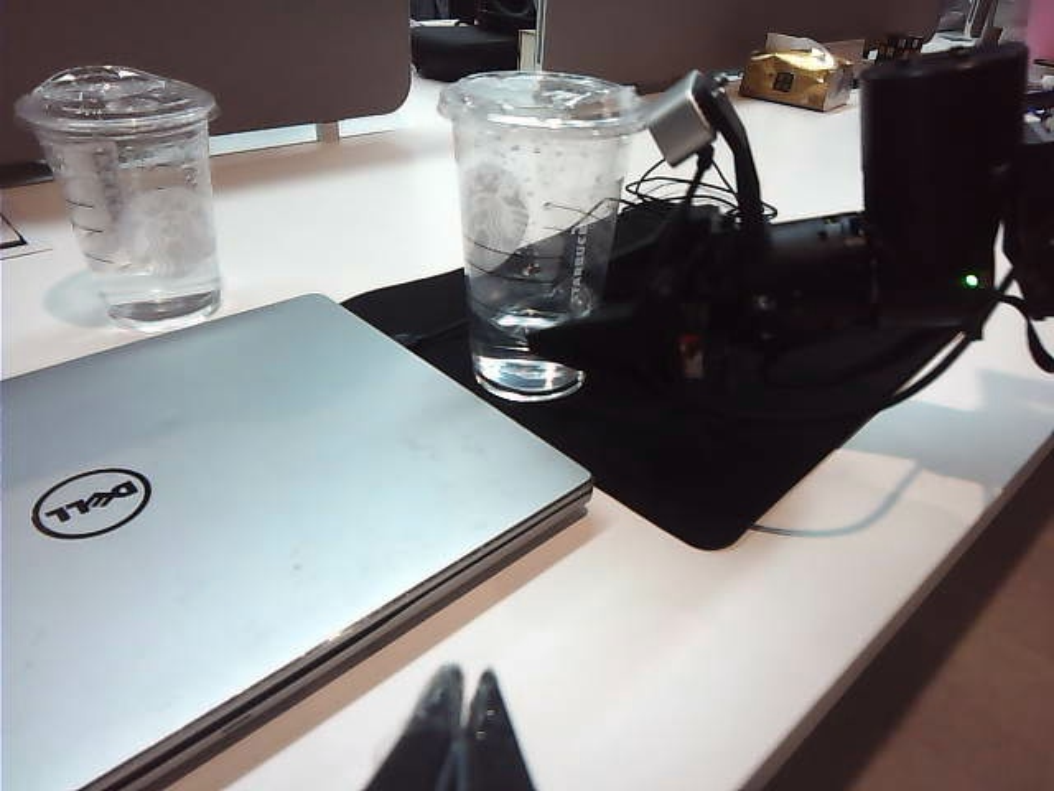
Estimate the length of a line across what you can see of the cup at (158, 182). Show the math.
Physical size ≈ 8.0 cm
Edge pixels: (70, 223), (208, 160)
Size in the image = √((208 − 70)² + (223 − 160)²) = 152 px
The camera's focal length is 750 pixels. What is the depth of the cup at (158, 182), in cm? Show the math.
Depth = focal length × physical size ÷ size in the image = 750 × 8.0 ÷ 152 = 39.5 cm
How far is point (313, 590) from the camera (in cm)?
25.9
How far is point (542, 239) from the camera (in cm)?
33.7
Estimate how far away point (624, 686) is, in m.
0.259
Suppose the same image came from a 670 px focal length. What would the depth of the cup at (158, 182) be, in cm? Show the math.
Depth = focal length × physical size ÷ size in the image = 670 × 8.0 ÷ 152 = 35.3 cm
